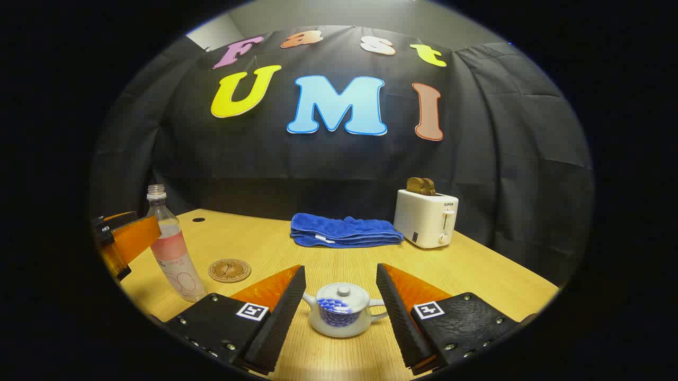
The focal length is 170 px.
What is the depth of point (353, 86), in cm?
56.7
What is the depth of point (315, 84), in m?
0.566
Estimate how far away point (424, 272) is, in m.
0.292
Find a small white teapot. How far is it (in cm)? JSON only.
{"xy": [342, 310], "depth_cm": 12.4}
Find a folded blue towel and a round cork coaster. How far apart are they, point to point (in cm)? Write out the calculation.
Folded blue towel: pixel (344, 231), depth ≈ 47.9 cm
Round cork coaster: pixel (230, 270), depth ≈ 24.9 cm
Gap across the image ≈ 23.3 cm
Depth gap = 47.9 − 24.9 = 23.0 cm
Distance = √(gap across the image² + depth gap²) = √(23.3² + 23.0²) = 32.7 cm
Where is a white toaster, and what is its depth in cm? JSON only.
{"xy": [427, 218], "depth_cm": 40.7}
